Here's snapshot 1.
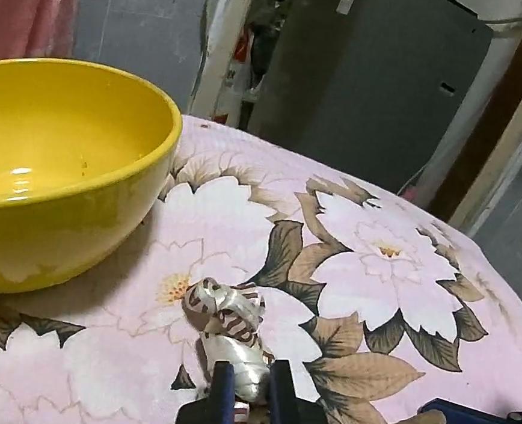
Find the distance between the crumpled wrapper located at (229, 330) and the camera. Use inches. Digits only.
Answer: 5.0
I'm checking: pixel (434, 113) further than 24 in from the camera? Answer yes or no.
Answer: yes
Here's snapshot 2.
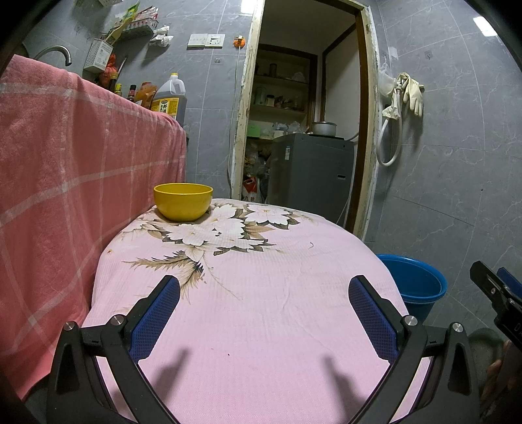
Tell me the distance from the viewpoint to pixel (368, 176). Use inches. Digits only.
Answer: 38.0
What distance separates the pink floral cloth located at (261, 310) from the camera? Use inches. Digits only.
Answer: 7.0
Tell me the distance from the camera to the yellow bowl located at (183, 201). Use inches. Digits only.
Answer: 14.5
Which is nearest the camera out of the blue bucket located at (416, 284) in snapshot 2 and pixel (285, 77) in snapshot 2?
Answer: blue bucket located at (416, 284) in snapshot 2
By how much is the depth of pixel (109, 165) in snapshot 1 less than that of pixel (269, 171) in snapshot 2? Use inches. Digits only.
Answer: 59.9
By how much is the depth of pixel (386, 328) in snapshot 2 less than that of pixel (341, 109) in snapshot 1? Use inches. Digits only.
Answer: 37.0
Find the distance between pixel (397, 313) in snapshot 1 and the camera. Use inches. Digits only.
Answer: 6.9
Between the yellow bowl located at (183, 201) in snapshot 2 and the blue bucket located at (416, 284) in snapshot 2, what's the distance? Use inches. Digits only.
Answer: 26.5
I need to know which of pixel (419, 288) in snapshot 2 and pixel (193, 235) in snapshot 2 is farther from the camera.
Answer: pixel (419, 288) in snapshot 2
